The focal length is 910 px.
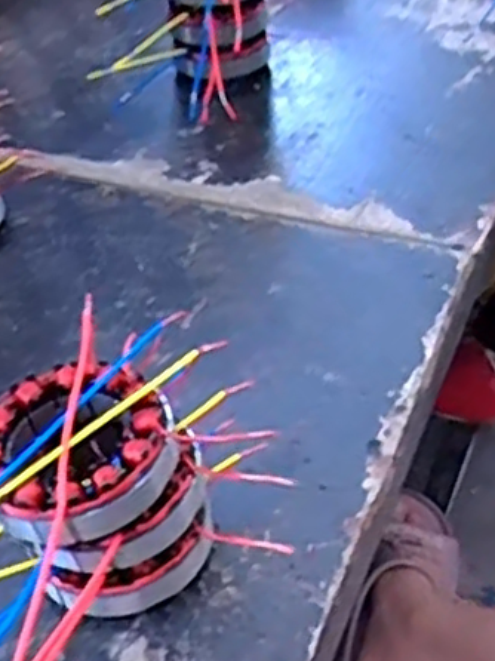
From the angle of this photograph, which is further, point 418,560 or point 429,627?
point 418,560

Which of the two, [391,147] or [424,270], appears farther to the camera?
[391,147]

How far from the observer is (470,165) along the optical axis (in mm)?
673

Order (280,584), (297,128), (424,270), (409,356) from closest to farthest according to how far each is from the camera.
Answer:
(280,584), (409,356), (424,270), (297,128)

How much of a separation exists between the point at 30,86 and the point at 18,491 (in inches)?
22.37

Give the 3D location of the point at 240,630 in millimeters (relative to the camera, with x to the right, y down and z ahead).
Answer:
(-3, 138, 410)

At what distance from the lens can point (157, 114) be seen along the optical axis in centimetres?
76.3

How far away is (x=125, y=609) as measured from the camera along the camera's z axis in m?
0.421

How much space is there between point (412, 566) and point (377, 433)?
340 millimetres

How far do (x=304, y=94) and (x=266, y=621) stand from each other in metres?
0.519

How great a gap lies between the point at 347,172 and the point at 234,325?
181 millimetres

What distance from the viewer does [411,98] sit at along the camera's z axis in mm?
757

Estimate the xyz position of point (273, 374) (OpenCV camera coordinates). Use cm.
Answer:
(1.5, 2.6, 53.0)

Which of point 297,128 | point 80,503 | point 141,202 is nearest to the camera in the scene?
point 80,503

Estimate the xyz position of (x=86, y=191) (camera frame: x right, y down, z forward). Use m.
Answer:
(-0.120, -0.103, 0.692)

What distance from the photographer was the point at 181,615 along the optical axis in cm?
41.9

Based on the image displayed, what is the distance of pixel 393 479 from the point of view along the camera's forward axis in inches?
18.63

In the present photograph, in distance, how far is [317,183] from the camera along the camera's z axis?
679mm

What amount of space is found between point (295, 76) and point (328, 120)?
0.097 meters

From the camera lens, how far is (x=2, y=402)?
0.412 metres

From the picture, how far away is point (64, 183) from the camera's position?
27.50 inches

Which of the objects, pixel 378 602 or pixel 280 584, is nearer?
pixel 280 584

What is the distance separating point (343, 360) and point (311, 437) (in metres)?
0.062
